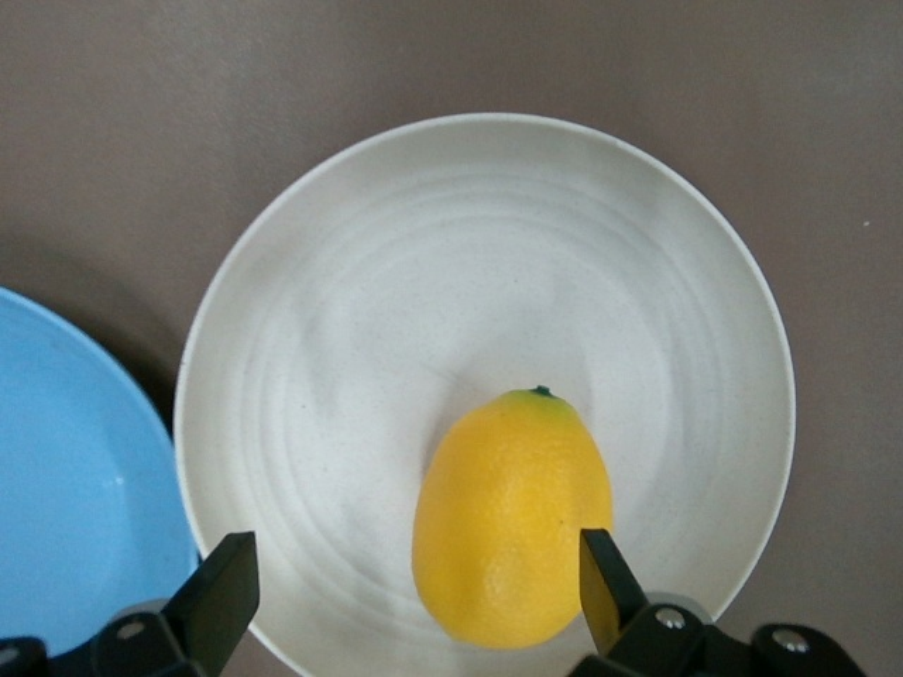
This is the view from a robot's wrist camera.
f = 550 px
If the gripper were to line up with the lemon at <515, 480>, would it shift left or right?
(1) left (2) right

(2) right

